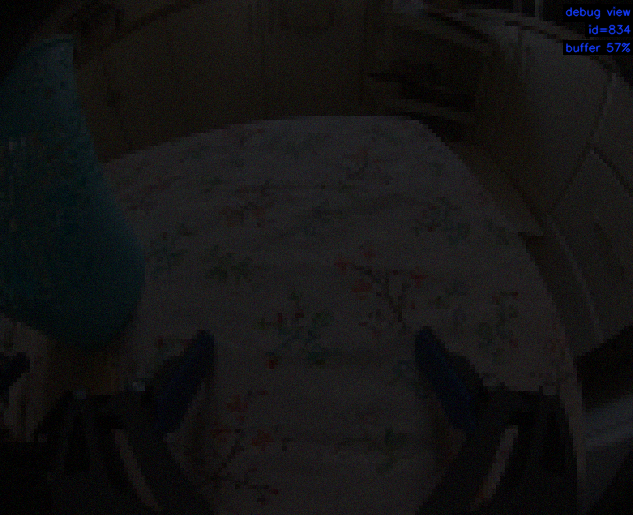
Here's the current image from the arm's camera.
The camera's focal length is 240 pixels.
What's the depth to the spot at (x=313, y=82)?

It's roughly 28.4 inches from the lens.

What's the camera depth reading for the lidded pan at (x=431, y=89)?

The lidded pan at (x=431, y=89) sits about 20.3 inches away.

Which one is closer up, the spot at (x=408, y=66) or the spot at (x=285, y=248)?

The spot at (x=285, y=248).

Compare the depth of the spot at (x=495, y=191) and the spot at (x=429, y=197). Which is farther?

The spot at (x=495, y=191), I'd say.

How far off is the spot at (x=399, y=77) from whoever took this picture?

Roughly 19.8 inches.

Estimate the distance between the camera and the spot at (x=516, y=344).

Roughly 4.1 inches.

